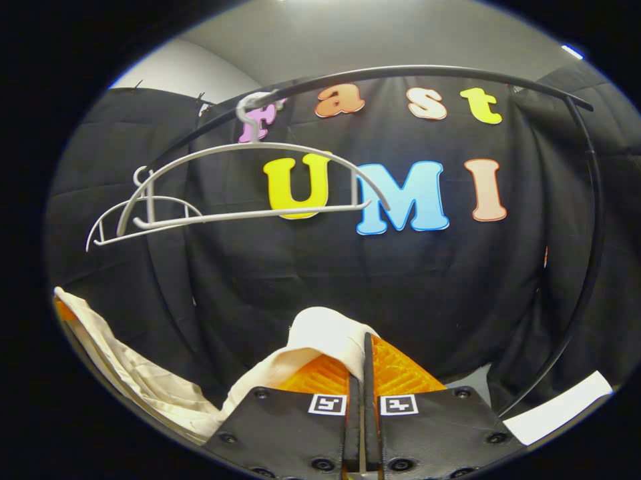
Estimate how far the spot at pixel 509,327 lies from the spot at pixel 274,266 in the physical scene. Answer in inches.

47.8 inches

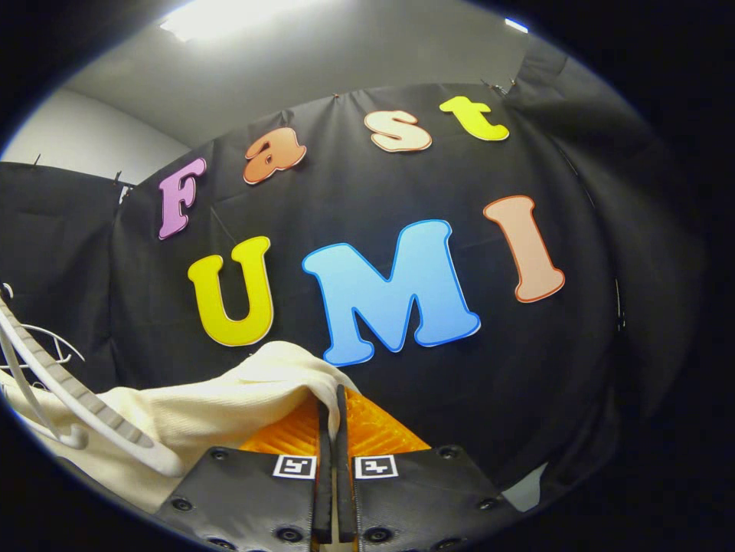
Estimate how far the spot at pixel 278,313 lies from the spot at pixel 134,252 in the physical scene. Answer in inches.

27.3 inches

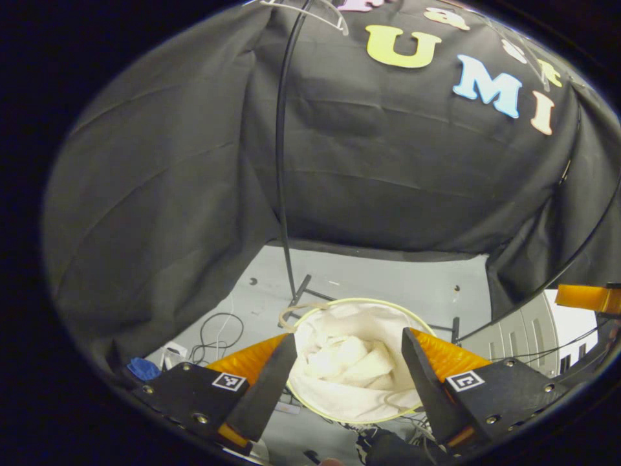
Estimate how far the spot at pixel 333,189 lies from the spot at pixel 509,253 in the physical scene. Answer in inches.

52.4 inches

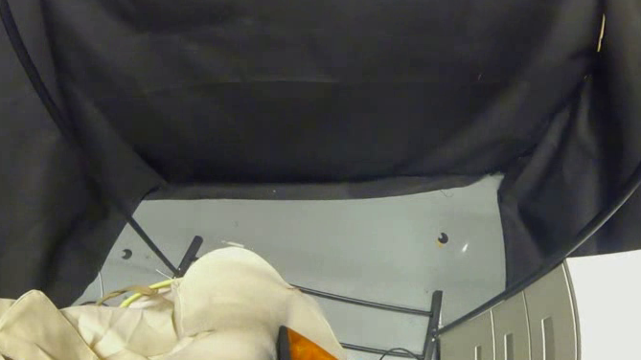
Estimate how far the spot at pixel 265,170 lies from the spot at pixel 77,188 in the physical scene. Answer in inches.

27.8 inches

